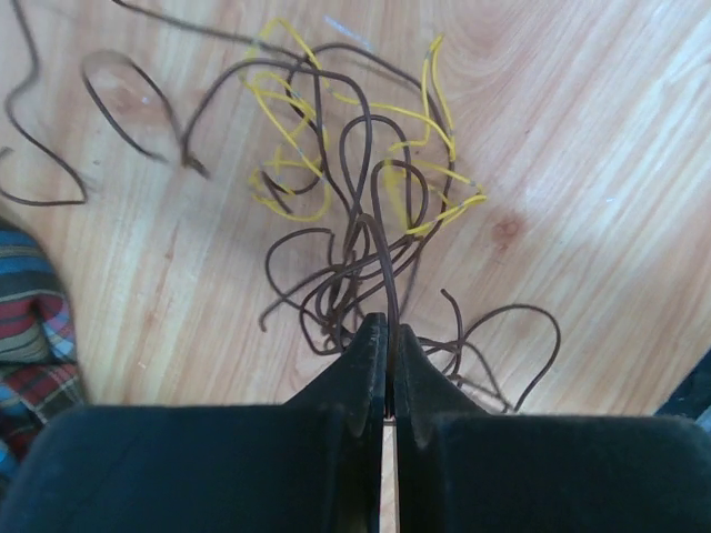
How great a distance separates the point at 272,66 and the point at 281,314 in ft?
0.369

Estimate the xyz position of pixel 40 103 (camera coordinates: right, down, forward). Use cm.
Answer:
(-13.6, -7.1, 21.8)

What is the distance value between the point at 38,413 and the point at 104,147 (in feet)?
0.432

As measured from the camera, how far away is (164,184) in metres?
0.223

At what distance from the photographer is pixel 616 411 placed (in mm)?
232

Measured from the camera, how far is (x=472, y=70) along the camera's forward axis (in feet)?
0.619

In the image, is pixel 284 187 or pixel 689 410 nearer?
pixel 284 187

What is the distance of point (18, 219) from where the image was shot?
239mm

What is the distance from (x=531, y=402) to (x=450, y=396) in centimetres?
17.3

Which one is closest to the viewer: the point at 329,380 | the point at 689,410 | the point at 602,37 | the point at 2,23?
the point at 329,380

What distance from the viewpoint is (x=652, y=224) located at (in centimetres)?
19.8

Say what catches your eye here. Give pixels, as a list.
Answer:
- yellow cables (296, 123)

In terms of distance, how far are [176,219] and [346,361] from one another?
15.2cm

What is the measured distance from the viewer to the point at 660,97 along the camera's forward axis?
0.595 ft

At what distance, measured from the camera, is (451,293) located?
8.74 inches

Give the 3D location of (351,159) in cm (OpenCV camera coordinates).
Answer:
(-0.1, -4.6, 20.7)

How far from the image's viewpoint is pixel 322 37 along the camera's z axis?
0.193 m

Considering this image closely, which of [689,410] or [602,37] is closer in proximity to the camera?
[602,37]
